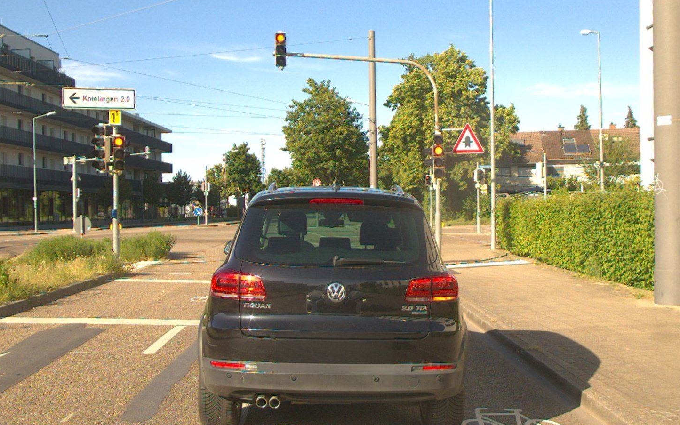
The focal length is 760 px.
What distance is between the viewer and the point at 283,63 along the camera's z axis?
19366mm

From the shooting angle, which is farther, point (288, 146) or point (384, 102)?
point (288, 146)

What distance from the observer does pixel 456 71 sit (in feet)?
164

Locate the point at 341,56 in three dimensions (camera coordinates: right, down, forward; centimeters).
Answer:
(5, -383, 1956)

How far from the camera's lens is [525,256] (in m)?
20.3

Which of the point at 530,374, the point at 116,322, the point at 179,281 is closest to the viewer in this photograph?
the point at 530,374

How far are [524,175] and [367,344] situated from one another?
225ft

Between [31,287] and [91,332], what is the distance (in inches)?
156

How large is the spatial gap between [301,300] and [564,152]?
71010 mm

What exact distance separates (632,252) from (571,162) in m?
61.6

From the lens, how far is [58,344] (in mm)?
8480

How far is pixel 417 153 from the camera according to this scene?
4903cm

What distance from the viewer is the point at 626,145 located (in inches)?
2420

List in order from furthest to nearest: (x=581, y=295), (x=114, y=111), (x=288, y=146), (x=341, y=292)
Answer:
(x=288, y=146) > (x=114, y=111) > (x=581, y=295) > (x=341, y=292)

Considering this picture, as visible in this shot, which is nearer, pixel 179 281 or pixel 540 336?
pixel 540 336

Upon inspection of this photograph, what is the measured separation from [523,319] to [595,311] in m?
1.08

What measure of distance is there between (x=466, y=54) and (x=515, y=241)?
3295 cm

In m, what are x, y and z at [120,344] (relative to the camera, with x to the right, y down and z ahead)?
(-2.45, 1.40, 8.54)

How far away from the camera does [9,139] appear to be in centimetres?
6504

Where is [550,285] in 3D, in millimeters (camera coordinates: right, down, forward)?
(3768, 1250, 13584)

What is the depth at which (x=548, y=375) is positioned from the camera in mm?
7128

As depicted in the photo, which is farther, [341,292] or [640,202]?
[640,202]

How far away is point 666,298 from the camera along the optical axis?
10.8 meters
